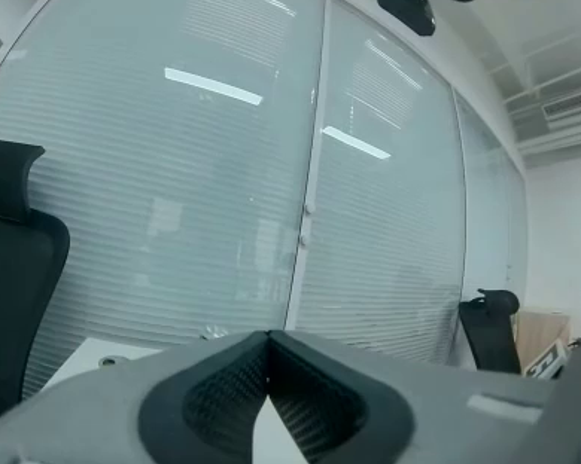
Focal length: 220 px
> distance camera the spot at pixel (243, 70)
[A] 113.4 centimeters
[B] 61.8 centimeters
B
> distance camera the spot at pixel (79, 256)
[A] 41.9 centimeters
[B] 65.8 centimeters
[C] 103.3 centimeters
A
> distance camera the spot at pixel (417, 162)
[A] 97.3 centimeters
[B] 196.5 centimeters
A
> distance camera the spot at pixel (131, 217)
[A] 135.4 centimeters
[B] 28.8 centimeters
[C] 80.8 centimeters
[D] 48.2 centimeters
D
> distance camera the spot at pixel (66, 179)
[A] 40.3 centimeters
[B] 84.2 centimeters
A
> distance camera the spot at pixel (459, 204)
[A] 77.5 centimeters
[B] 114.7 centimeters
B
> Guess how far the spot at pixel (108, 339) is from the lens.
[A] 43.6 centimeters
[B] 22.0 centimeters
A
